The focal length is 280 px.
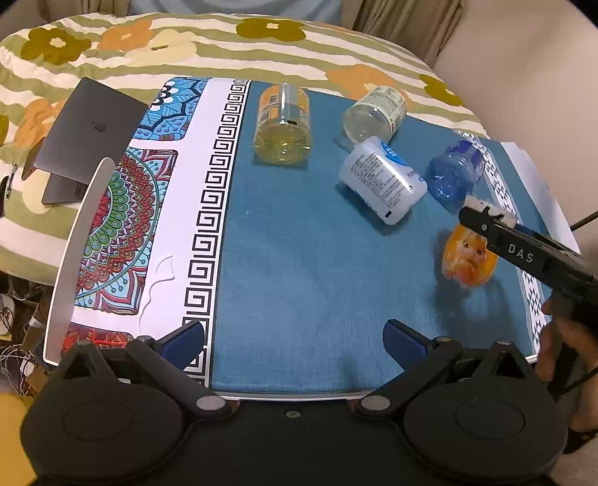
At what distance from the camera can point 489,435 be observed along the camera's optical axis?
40 mm

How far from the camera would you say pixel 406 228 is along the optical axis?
0.287 meters

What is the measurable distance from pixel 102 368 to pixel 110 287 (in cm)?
16.3

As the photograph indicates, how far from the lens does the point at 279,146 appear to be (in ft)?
0.868

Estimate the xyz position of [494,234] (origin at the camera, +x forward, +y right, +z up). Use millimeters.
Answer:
(155, 138, 17)

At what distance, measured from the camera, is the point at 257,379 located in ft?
0.654

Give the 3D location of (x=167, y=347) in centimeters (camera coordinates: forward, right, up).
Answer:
(10.2, -5.2, -3.6)

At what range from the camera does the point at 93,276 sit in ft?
0.637

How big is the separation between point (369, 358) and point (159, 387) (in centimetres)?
19.3

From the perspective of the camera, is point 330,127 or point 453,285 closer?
point 453,285

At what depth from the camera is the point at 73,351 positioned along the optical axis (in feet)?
0.236

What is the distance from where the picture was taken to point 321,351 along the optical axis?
218 millimetres

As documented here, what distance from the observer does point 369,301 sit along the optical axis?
24.5 cm

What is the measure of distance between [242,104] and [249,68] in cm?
48.8

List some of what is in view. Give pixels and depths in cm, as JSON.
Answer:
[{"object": "blue-clothed worktop", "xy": [299, 285], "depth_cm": 23.9}, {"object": "orange printed cup", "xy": [466, 261], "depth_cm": 21.9}]

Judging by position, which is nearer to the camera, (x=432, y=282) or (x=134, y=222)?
(x=134, y=222)

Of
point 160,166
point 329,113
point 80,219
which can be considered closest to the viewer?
point 80,219

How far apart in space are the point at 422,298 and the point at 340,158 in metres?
0.183
